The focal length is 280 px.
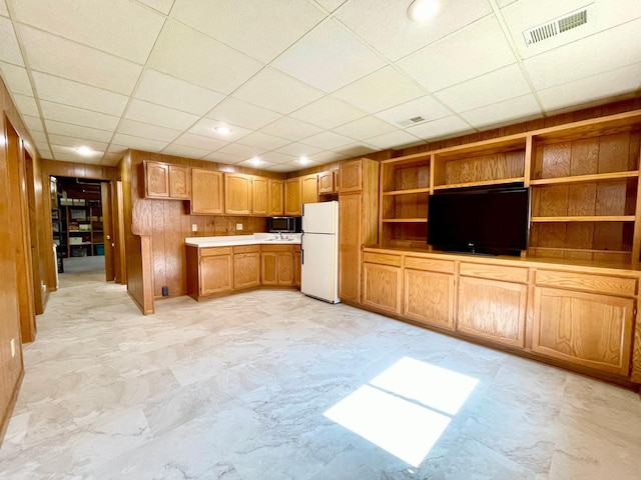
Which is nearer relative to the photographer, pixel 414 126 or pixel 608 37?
pixel 608 37

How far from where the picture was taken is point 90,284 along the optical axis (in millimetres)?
5961

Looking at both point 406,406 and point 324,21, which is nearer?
point 324,21

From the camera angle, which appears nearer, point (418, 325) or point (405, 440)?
point (405, 440)

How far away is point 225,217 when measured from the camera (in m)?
5.57

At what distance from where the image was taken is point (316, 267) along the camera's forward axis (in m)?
4.82

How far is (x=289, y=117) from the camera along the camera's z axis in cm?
311

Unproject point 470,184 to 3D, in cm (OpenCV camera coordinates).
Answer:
(183, -68, 339)

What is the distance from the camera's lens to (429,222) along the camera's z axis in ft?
12.3

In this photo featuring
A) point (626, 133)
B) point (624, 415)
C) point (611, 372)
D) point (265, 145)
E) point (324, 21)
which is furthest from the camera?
point (265, 145)

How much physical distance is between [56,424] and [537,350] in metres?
3.91

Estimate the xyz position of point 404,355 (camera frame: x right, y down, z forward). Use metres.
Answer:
(0.85, 1.17, 2.81)

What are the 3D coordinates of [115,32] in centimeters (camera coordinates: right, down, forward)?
(-127, -129, 172)

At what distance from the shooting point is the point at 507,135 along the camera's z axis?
11.1 ft

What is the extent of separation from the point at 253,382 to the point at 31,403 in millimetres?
1578

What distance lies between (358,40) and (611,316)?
2954 millimetres

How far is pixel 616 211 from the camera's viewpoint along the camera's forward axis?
2.80 metres

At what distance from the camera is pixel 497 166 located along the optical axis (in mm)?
3514

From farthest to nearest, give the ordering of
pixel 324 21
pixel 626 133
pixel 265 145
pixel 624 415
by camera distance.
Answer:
pixel 265 145
pixel 626 133
pixel 624 415
pixel 324 21

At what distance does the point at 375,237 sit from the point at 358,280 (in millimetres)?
740

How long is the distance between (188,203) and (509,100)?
15.8ft

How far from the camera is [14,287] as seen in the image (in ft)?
7.46

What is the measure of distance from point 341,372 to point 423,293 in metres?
1.62
